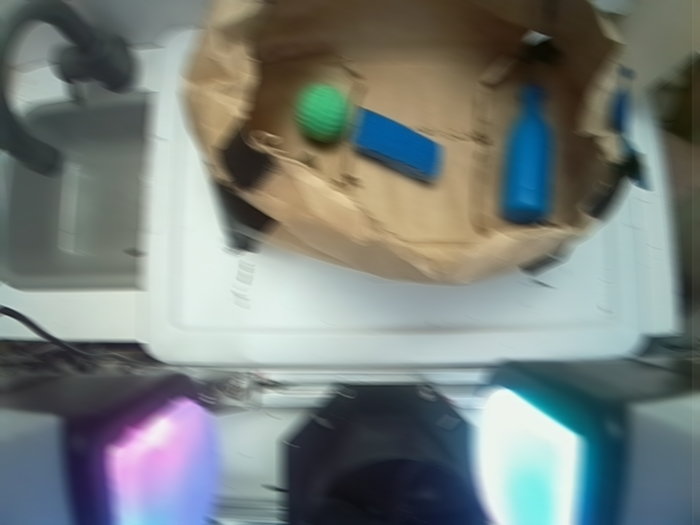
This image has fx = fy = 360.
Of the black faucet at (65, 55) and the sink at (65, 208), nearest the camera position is the black faucet.
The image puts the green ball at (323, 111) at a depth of 25.7 centimetres.
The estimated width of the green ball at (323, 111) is 3.9 centimetres.
